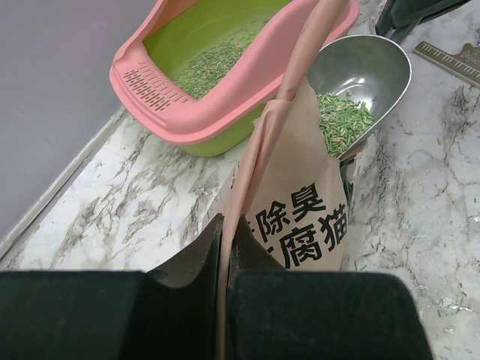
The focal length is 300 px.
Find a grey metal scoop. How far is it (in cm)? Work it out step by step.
Position in the image: (367, 67)
Edge pixels: (345, 37), (379, 122)
Apparent size = √((379 - 345)² + (122 - 37)²) = 92 px
True size ≈ 7.6 cm
Depth = focal length · true size / apparent size = 300 · 7.6 / 92 = 24.8 cm
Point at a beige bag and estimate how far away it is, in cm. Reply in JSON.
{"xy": [287, 189], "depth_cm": 17.5}
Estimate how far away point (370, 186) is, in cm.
36.9
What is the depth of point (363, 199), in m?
0.36
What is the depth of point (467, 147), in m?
0.36
